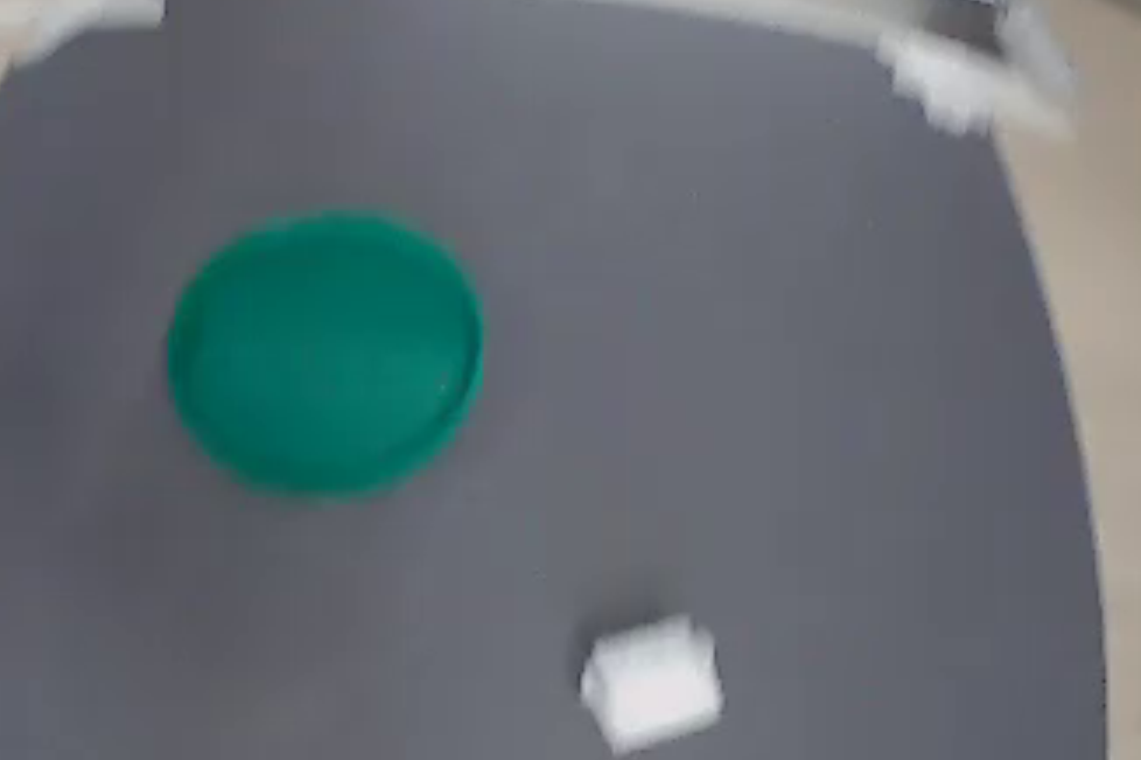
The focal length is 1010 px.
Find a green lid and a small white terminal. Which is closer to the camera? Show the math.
Green lid: at (323, 351), depth ~ 25.9 cm
Small white terminal: at (649, 684), depth ~ 21.1 cm
Compare the depths: 21.1 < 25.9
Closer to the camera: small white terminal
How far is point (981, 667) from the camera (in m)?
0.24
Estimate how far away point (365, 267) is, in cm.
27.3
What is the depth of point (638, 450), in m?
0.26
